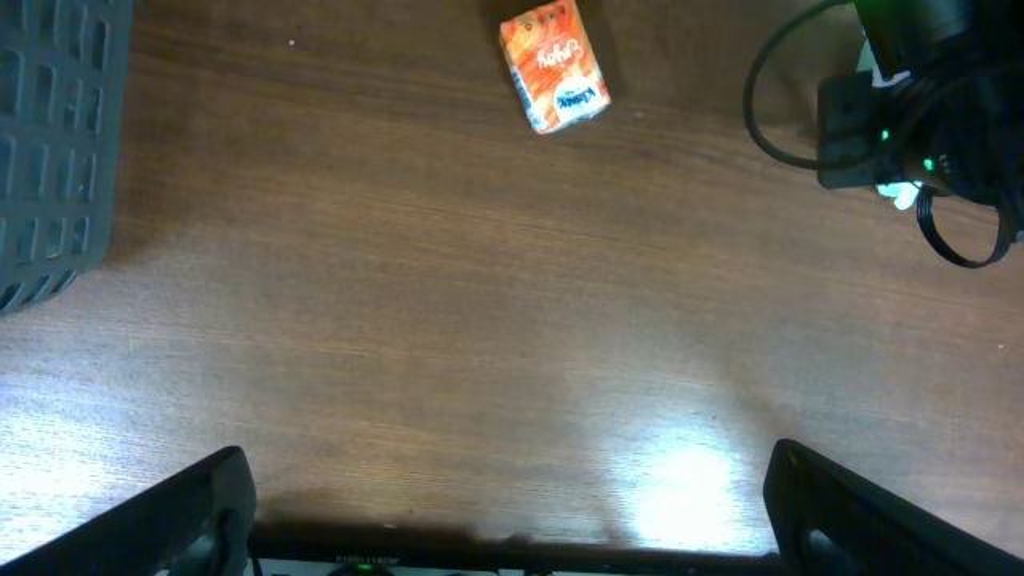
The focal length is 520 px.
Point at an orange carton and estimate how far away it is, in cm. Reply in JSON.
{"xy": [546, 45], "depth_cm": 34.0}
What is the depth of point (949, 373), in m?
0.456
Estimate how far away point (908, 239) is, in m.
0.433
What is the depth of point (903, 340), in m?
0.445
